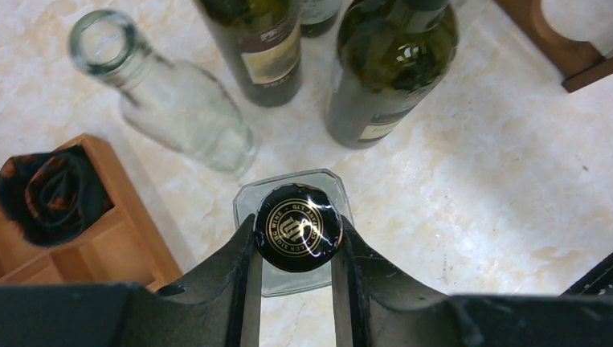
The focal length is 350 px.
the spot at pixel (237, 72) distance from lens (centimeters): 30.4
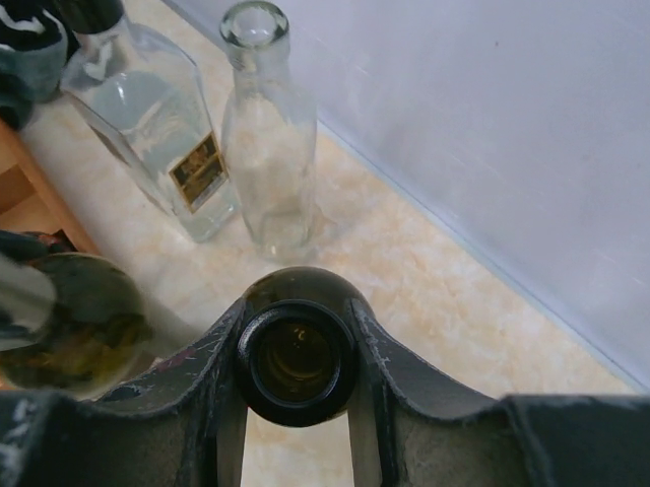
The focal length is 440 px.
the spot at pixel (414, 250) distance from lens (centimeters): 42.8
